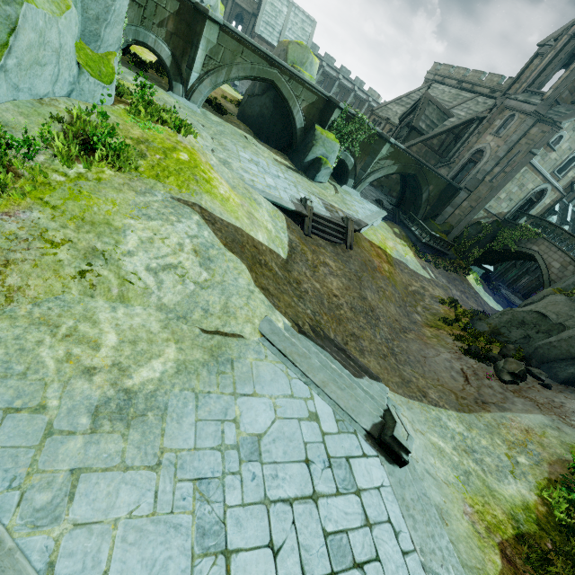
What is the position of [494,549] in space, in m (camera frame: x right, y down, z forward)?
(4.47, 5.65, 6.20)

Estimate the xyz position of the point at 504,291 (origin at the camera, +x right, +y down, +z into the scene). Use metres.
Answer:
(27.33, 0.51, 36.22)

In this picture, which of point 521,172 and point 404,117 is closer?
point 521,172

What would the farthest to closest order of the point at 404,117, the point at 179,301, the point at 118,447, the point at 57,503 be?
1. the point at 404,117
2. the point at 179,301
3. the point at 118,447
4. the point at 57,503

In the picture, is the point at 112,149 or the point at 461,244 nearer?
the point at 112,149

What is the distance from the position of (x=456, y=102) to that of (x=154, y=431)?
44.6 meters

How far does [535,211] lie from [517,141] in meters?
7.52

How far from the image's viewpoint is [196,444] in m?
4.38

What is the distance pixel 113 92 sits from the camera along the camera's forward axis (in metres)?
9.64

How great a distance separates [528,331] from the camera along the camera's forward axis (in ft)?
51.2

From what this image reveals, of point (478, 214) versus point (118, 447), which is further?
point (478, 214)

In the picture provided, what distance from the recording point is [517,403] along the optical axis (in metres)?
10.7

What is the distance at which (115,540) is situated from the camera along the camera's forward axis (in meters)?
3.25

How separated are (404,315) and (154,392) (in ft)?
46.4

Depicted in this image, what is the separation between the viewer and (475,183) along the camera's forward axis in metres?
27.0

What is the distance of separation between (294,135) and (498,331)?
1871 cm

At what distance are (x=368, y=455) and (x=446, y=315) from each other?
14501mm

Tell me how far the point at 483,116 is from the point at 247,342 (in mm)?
36625

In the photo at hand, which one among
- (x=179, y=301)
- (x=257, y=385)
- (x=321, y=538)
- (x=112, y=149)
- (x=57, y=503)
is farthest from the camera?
(x=112, y=149)

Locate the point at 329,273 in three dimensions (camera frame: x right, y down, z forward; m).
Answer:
(1.94, -0.65, 13.36)

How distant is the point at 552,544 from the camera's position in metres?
6.87

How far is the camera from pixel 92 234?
584cm

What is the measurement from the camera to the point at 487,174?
26797 millimetres
